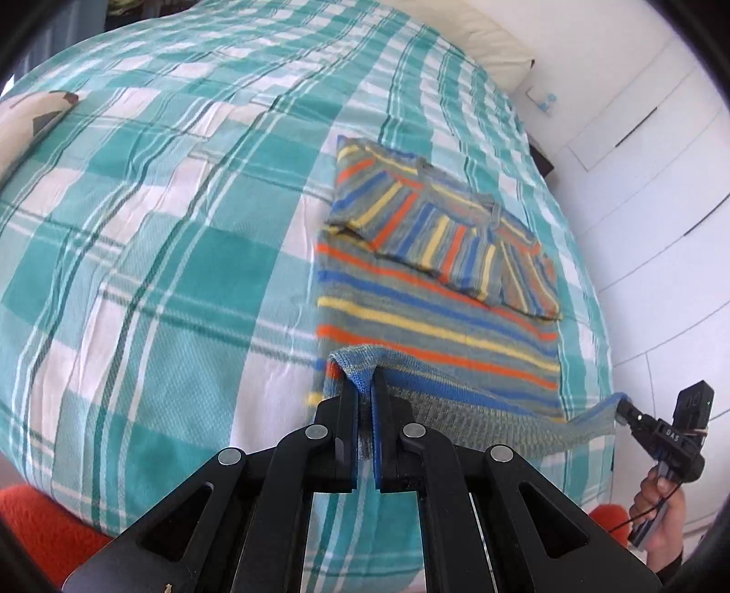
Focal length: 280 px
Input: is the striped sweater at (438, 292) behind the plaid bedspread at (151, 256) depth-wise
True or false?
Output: True.
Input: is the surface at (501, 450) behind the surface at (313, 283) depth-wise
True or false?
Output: False.
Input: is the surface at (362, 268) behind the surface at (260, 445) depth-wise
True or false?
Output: True.
